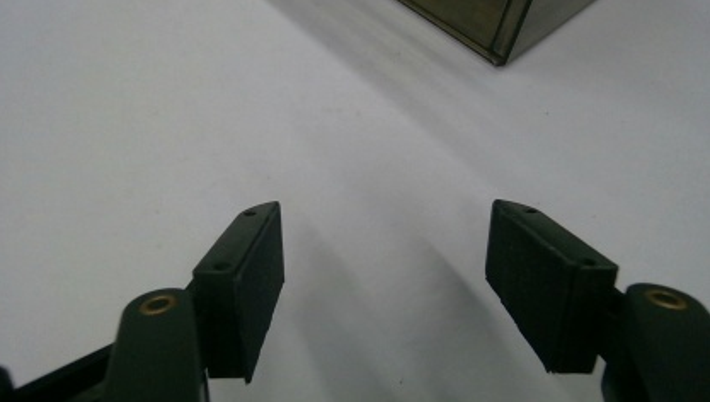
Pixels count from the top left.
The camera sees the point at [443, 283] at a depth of 11.8 cm.
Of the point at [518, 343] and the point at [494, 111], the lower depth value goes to the point at [518, 343].
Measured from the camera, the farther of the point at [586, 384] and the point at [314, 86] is the point at [314, 86].
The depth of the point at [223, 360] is 6.7 cm.
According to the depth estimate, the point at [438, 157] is 14.1 cm from the camera.
